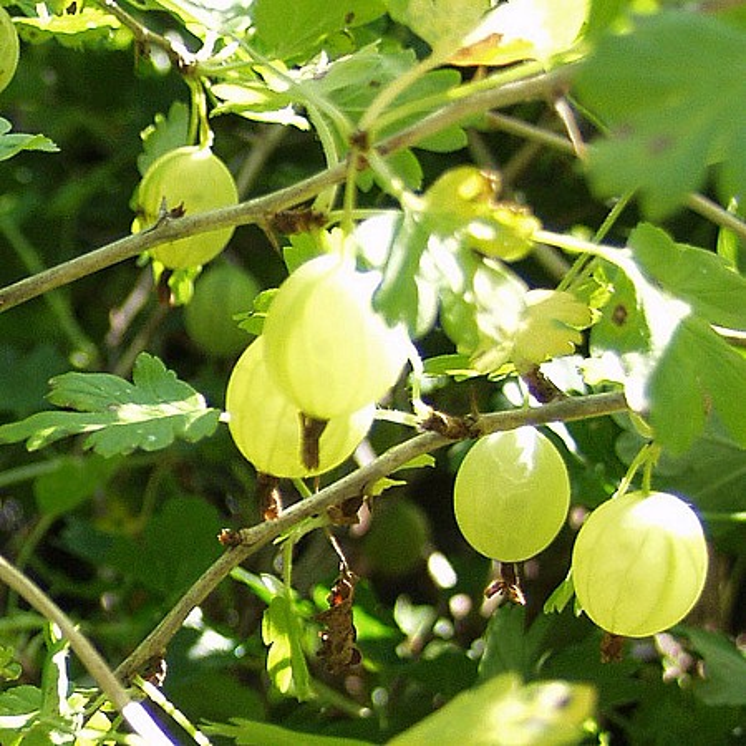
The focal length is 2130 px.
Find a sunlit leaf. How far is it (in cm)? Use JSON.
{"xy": [75, 29], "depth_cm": 32.7}
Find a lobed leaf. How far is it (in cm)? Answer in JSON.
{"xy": [285, 647], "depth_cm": 31.0}
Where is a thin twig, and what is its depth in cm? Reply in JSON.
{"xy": [343, 493], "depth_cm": 28.4}
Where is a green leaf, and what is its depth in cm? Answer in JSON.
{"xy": [368, 85], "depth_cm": 31.8}
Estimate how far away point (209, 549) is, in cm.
43.9
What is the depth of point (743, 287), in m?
0.281
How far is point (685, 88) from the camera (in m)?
0.209
